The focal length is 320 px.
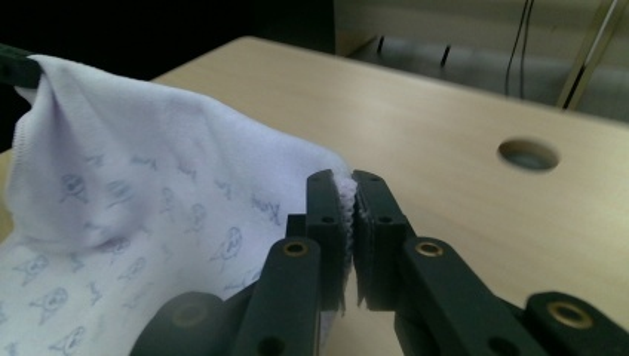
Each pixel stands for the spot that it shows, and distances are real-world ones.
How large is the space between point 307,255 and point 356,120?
32.6 cm

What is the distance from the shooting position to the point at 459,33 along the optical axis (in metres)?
1.32

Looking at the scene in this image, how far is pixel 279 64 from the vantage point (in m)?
0.53

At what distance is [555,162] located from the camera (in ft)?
0.94

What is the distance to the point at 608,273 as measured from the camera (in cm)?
21.0

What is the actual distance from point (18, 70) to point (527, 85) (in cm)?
167.3

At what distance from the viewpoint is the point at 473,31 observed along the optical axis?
4.190 feet

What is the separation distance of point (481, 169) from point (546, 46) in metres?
1.20

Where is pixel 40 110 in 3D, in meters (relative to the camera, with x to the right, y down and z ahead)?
(-0.155, -0.038, 0.181)

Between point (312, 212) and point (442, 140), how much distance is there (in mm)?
286

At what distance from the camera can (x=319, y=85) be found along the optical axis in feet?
1.49

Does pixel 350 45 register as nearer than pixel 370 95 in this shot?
No

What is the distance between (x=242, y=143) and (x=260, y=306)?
4.52 inches

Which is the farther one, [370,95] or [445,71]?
[445,71]

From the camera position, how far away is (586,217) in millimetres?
242

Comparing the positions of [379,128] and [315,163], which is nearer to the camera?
[315,163]

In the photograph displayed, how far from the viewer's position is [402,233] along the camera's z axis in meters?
0.08

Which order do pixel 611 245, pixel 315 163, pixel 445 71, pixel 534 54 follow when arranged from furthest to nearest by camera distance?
1. pixel 445 71
2. pixel 534 54
3. pixel 611 245
4. pixel 315 163

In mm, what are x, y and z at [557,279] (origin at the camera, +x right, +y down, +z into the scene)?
(161, 68, 212)

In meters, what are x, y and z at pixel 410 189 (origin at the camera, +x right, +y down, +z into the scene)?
(0.086, 0.010, 0.288)

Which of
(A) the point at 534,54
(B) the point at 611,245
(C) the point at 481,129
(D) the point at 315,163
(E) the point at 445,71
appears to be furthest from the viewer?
(E) the point at 445,71

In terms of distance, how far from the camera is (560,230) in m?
0.24

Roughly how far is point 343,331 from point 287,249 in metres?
0.16
